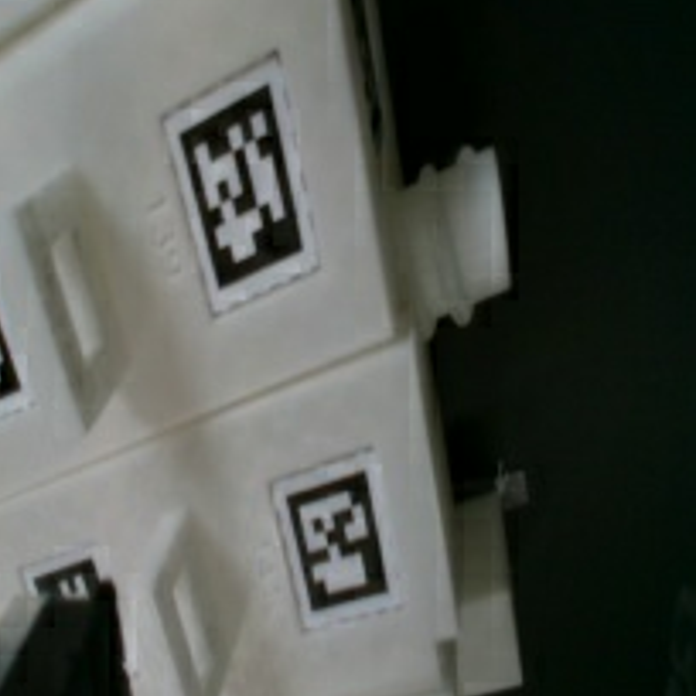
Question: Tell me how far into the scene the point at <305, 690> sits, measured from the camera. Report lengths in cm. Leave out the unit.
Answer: 14.1

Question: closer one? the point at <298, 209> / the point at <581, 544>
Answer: point at <298, 209>

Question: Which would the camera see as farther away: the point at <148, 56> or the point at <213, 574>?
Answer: point at <213, 574>

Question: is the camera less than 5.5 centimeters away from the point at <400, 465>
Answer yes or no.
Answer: no

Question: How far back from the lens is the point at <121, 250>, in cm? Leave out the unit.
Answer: 11.7

